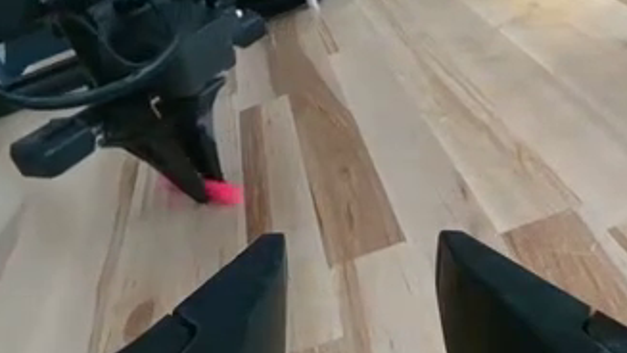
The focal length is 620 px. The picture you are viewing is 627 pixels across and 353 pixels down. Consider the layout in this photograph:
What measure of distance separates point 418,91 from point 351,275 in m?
0.186

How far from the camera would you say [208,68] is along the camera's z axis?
0.368 m

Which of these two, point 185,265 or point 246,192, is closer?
point 185,265

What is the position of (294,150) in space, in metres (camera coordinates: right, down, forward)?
(-0.014, -0.019, 0.448)

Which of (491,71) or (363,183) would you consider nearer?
(363,183)

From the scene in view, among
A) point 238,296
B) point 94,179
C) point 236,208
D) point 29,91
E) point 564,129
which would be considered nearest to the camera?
point 238,296

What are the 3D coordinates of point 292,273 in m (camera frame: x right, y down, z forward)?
(-0.012, 0.052, 0.340)

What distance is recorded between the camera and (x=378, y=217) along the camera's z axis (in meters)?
0.355

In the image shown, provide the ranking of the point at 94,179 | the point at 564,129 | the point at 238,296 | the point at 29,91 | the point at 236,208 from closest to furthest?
the point at 238,296, the point at 564,129, the point at 236,208, the point at 94,179, the point at 29,91

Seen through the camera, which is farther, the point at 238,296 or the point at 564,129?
the point at 564,129

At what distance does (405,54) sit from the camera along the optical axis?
515mm

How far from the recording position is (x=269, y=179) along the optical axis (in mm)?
426

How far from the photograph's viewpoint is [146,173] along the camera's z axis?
1.624ft

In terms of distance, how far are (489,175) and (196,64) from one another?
18.0 cm

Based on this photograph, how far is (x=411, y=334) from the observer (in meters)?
0.281

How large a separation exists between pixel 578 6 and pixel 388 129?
196mm

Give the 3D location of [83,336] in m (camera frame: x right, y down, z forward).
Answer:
(-0.130, 0.090, 0.353)

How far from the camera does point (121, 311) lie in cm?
36.0

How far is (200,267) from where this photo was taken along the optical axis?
14.58 inches

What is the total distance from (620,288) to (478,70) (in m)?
0.229

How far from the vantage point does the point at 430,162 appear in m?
0.382

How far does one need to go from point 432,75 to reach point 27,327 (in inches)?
12.84

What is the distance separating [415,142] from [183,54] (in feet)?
0.515
